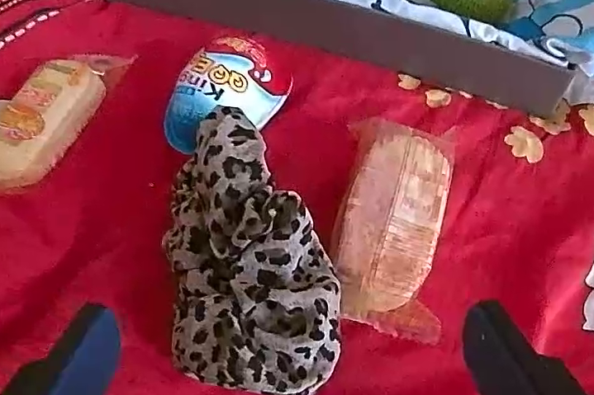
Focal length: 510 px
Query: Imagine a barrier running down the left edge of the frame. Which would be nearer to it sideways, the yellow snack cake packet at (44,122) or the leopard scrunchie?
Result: the yellow snack cake packet
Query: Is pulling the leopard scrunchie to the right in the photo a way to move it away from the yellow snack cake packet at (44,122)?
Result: yes
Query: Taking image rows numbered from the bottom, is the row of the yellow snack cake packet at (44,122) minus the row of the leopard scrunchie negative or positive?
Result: positive
